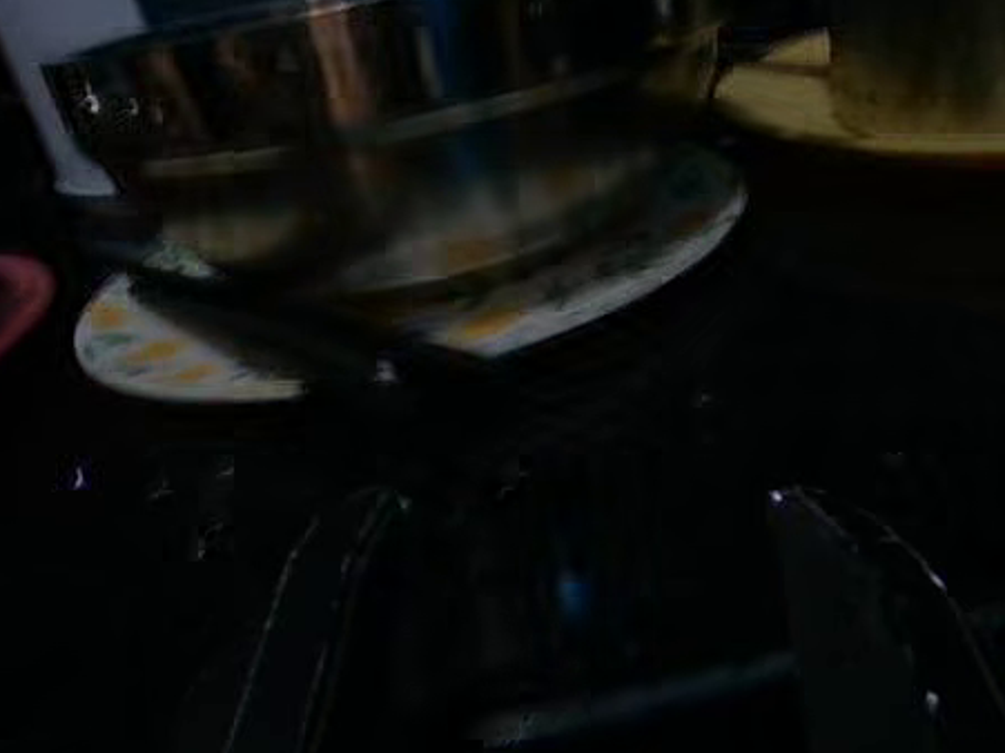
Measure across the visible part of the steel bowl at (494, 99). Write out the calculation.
Real size: about 14.6 cm
Endpoints: (140, 204), (713, 35)
Apparent size = sqrt((713 - 140)^2 + (204 - 35)^2) = 597 px
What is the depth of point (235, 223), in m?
0.21
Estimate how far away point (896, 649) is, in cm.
7.4
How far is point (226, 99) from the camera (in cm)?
18.5
